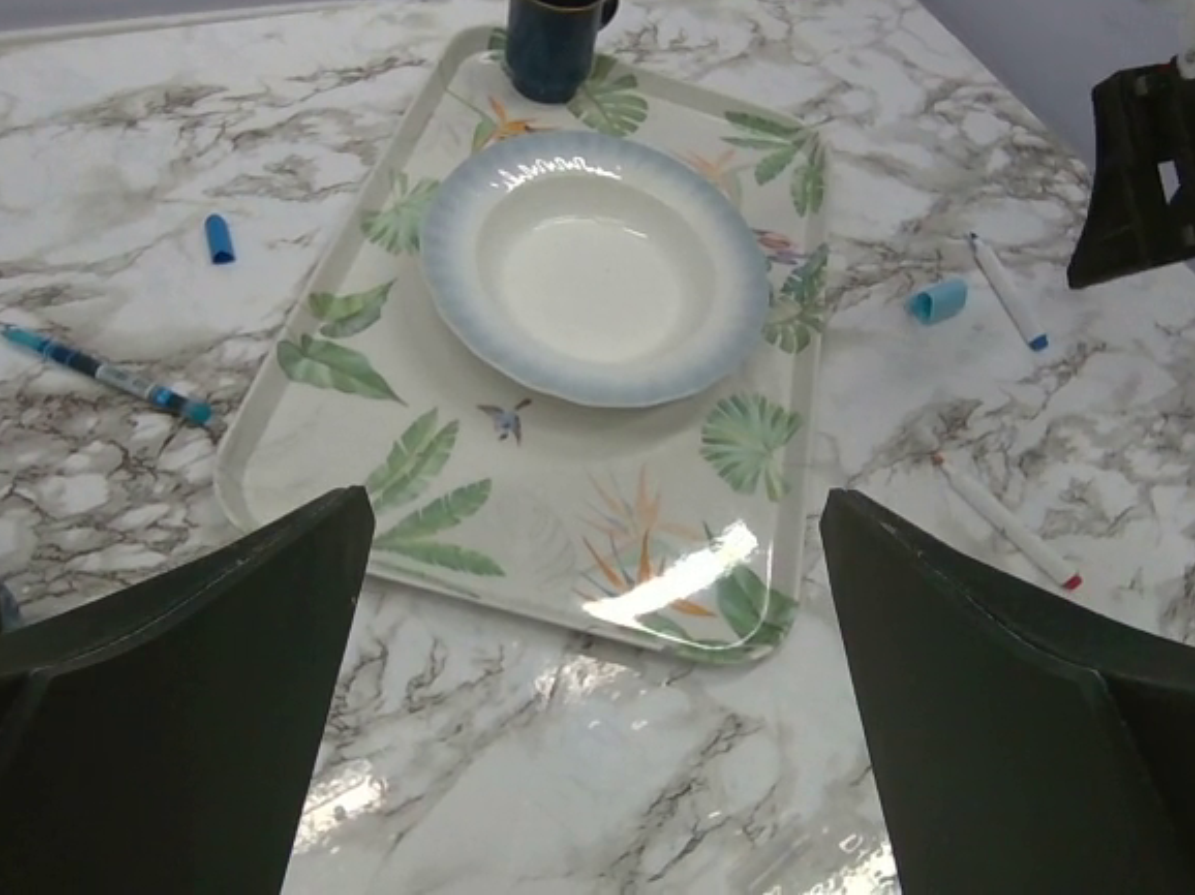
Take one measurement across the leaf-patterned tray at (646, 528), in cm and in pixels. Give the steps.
Real span ≈ 30.7 cm
Opposite edges: (319, 270), (811, 401)
Span in the image = √((811 - 319)² + (401 - 270)²) = 509 px
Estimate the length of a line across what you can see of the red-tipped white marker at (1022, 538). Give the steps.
Real span ≈ 11.3 cm
Opposite edges: (933, 456), (1076, 587)
Span in the image = √((1076 - 933)² + (587 - 456)²) = 194 px
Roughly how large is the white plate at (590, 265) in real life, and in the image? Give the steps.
Real span ≈ 20.4 cm
Opposite edges: (429, 214), (761, 324)
Span in the image = √((761 - 429)² + (324 - 214)²) = 350 px
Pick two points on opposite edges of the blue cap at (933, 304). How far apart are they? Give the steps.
Real span ≈ 4.3 cm
Opposite edges: (911, 313), (967, 291)
Span in the image = √((967 - 911)² + (313 - 291)²) = 60 px
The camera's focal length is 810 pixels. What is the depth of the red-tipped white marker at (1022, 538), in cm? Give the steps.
Depth = focal length · real span / span in the image = 810 · 11.3 / 194 = 47.2 cm
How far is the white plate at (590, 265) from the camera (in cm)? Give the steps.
Depth = focal length · real span / span in the image = 810 · 20.4 / 350 = 47.2 cm
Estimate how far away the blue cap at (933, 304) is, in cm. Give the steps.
Depth = focal length · real span / span in the image = 810 · 4.3 / 60 = 58.0 cm
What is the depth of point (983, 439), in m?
0.535
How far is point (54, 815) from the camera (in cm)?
6.9
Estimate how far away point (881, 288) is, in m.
0.589
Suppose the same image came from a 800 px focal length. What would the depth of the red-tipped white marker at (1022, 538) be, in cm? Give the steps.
Depth = focal length · real span / span in the image = 800 · 11.3 / 194 = 46.6 cm
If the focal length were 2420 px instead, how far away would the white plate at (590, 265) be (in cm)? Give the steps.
Depth = focal length · real span / span in the image = 2420 · 20.4 / 350 = 141.1 cm
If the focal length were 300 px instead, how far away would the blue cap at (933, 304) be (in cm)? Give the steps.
Depth = focal length · real span / span in the image = 300 · 4.3 / 60 = 21.5 cm
